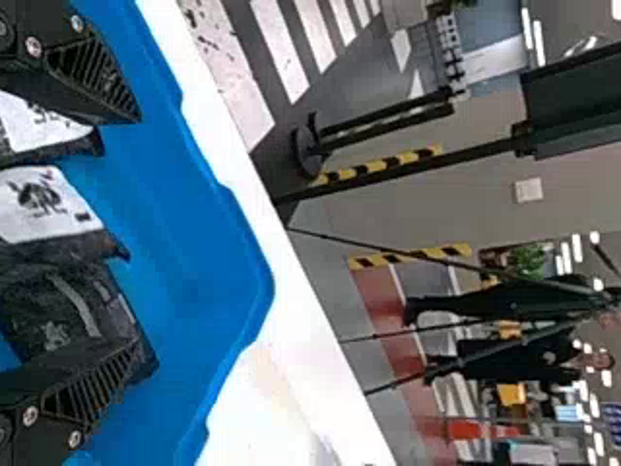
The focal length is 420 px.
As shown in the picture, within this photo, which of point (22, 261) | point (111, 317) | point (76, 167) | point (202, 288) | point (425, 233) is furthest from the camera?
point (425, 233)

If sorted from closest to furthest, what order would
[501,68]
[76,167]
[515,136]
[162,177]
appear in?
[76,167], [162,177], [515,136], [501,68]

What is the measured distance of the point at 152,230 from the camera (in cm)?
38.2

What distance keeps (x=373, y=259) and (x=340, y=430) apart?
226.6cm

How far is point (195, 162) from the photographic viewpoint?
0.35 metres

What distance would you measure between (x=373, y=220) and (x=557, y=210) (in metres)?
1.03

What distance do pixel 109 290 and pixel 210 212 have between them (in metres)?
0.12

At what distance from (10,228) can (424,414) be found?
4518 millimetres

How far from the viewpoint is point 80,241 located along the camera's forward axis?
256 millimetres

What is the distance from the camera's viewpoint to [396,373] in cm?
358.7

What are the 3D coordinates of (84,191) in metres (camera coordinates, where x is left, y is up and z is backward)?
(0.184, 0.034, -0.330)

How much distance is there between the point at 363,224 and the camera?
9.132ft

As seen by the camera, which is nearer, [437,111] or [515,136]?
[515,136]

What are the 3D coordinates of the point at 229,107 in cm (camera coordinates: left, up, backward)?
(38.3, 59.3, -196.5)

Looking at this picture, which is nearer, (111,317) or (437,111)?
(111,317)

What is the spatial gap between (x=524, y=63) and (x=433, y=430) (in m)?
7.43

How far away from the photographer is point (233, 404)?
44.8cm

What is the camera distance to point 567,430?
6779mm

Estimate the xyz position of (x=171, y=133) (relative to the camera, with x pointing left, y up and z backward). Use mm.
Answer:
(115, 83, -340)

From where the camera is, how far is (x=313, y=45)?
3140 millimetres

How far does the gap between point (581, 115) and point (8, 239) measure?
1656mm

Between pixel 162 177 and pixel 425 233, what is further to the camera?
pixel 425 233

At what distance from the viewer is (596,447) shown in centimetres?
659.5
